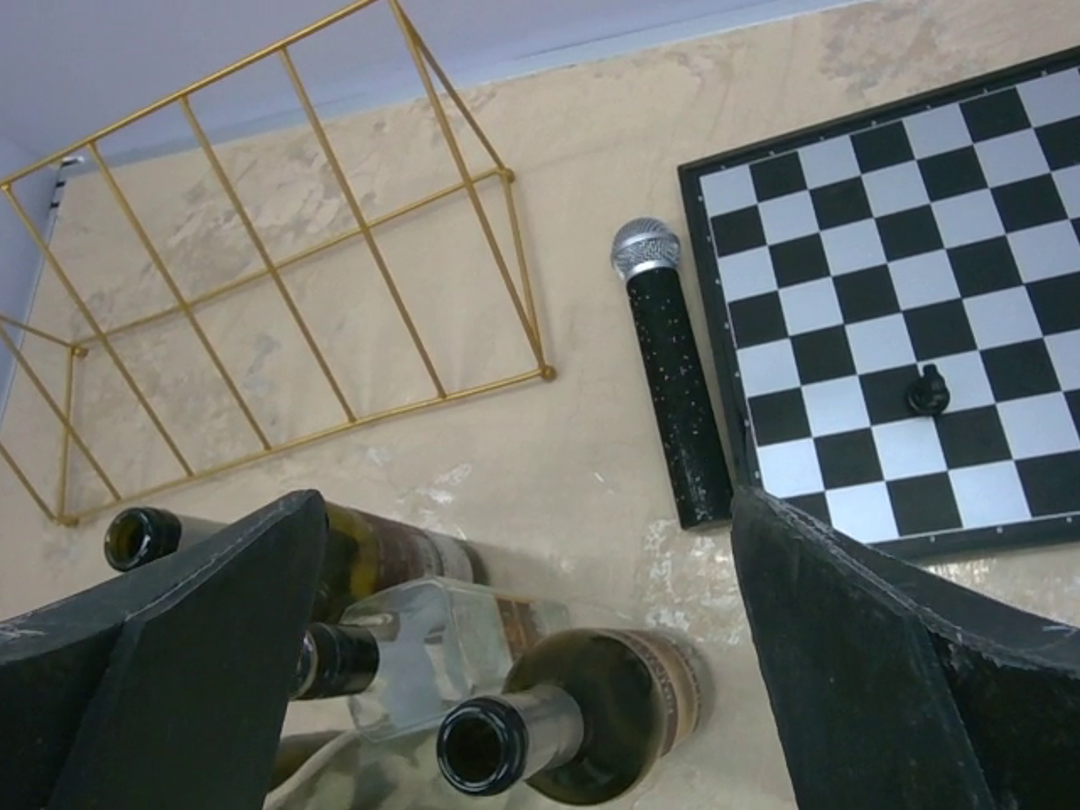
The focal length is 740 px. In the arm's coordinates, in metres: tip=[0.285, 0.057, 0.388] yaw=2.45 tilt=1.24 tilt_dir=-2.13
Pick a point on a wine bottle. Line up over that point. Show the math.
Wine bottle: at (593, 712)
Spot straight below the gripper: (737, 665)
Offset right in the image ≈ -0.039 m
Offset up in the image ≈ -0.028 m
Image right, in the arm's axes = (cos(yaw), sin(yaw)) = (cos(2.45), sin(2.45)) = (-0.770, 0.638)
Image up, in the arm's axes = (-sin(yaw), cos(yaw)) = (-0.638, -0.770)
Move = offset right · image right + offset up · image up = -0.039 · (-0.770, 0.638) + (-0.028) · (-0.638, -0.770) = (0.048, -0.003) m
Target = tip + move = (0.285, 0.057) + (0.048, -0.003) = (0.333, 0.054) m
Distance to move = √(0.048² + (-0.003)²) = 0.048 m
Lined up before moving (within 0.02 m)? 0.048 ≥ 0.02, so no
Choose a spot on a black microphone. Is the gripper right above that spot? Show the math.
Black microphone: at (648, 245)
Spot straight below the gripper: (737, 665)
Offset right in the image ≈ -0.024 m
Offset up in the image ≈ 0.283 m
Image right, in the arm's axes = (cos(yaw), sin(yaw)) = (cos(2.45), sin(2.45)) = (-0.770, 0.638)
Image up, in the arm's axes = (-sin(yaw), cos(yaw)) = (-0.638, -0.770)
Move = offset right · image right + offset up · image up = -0.024 · (-0.770, 0.638) + 0.283 · (-0.638, -0.770) = (-0.162, -0.233) m
Target = tip + move = (0.285, 0.057) + (-0.162, -0.233) = (0.123, -0.176) m
Distance to move = √((-0.162)² + (-0.233)²) = 0.284 m
Lined up (within 0.02 m)? 0.284 ≥ 0.02, so no
